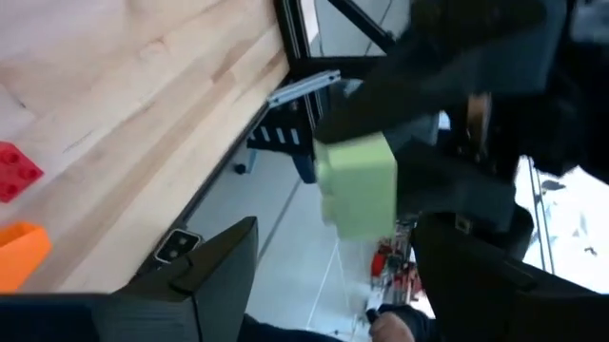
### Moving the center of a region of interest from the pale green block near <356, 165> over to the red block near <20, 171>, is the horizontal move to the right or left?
Left

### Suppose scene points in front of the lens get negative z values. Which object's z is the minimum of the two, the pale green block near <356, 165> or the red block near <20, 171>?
The red block

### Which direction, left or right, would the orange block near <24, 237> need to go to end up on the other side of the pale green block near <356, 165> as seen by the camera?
Right

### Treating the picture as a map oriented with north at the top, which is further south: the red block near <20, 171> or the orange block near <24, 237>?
The orange block

